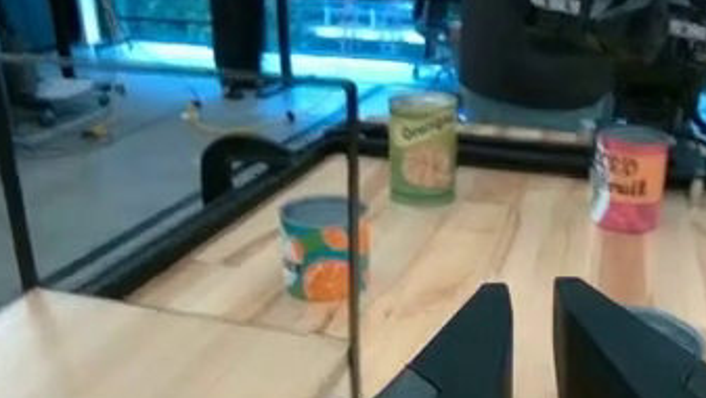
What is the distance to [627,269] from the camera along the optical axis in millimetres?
514

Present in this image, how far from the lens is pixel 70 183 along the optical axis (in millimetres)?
3405

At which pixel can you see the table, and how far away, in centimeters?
(480, 311), 9.1 centimeters

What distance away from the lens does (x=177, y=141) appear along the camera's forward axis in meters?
4.002

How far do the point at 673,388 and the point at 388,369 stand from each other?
35.4 centimetres

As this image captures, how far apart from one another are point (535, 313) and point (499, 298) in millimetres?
383

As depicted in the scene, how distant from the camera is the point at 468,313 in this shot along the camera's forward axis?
0.091 m

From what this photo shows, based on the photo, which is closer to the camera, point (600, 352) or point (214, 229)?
point (600, 352)

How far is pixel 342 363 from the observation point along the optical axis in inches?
13.74

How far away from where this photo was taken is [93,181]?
3432mm

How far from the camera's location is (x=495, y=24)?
96.4cm

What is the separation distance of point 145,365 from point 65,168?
11.463ft

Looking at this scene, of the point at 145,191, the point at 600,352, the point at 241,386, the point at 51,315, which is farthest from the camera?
the point at 145,191

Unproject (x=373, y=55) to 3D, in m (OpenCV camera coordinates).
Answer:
(0.162, -0.986, 4.700)

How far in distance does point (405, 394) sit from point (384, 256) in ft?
1.593

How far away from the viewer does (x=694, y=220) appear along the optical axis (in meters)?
0.599

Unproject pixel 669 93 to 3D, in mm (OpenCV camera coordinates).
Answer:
(328, -110, 660)

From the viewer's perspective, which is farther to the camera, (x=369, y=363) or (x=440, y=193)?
(x=440, y=193)
